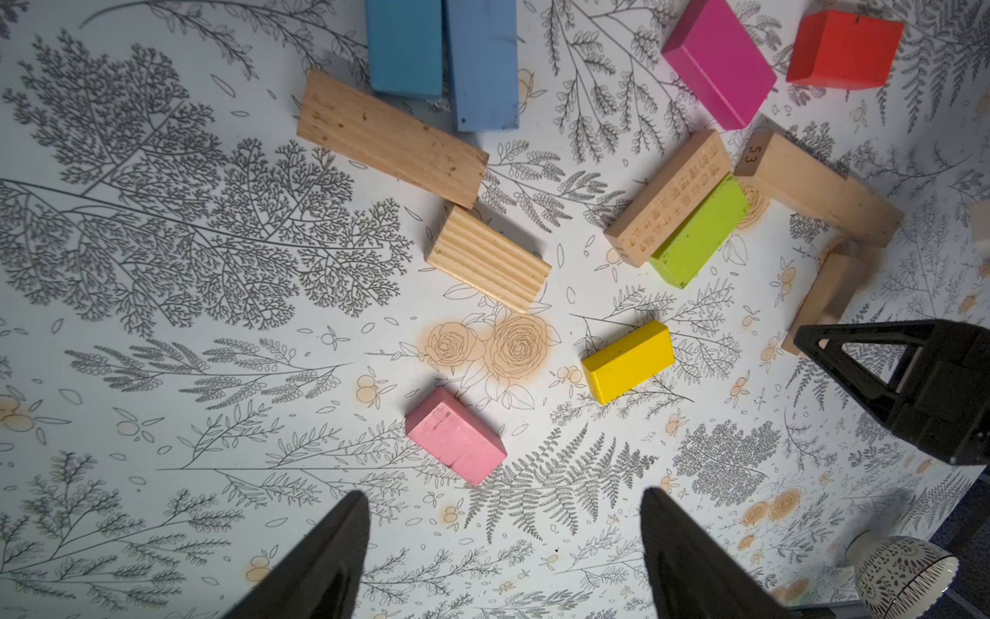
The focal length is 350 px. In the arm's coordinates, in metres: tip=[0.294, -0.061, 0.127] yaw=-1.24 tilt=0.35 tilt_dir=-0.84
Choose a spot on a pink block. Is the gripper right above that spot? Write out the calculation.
Pink block: at (456, 437)
Going straight down, the gripper lands at: (437, 338)
Gap right in the image: about 0.005 m
Gap up in the image: about -0.053 m
Image right, in the arm's axes = (cos(yaw), sin(yaw)) = (cos(-1.24), sin(-1.24)) = (0.325, -0.946)
Image up, in the arm's axes = (-sin(yaw), cos(yaw)) = (0.946, 0.325)
Move = gap right * image right + gap up * image up = 0.005 * (0.325, -0.946) + (-0.053) * (0.946, 0.325) = (-0.049, -0.022) m
New position = tip + move = (0.294, -0.061) + (-0.049, -0.022) = (0.245, -0.083) m
Length of the move = sqrt((-0.049)^2 + (-0.022)^2) = 0.054 m
Lined up (within 0.02 m)? 0.054 >= 0.02, so no
